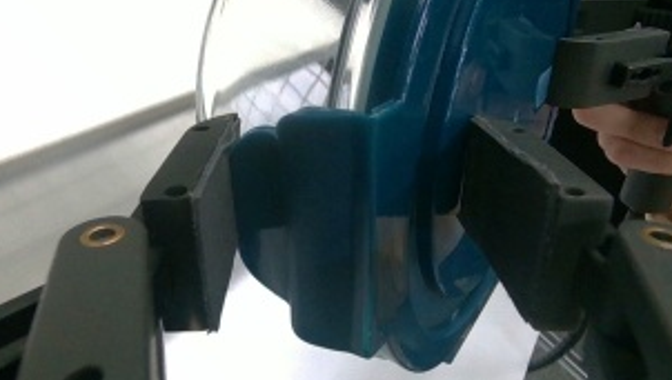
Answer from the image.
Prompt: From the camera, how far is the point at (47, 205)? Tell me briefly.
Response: Around 14.1 inches.

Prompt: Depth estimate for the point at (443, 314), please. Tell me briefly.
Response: Roughly 5.7 inches.

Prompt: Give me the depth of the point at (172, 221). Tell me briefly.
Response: 3.1 inches.

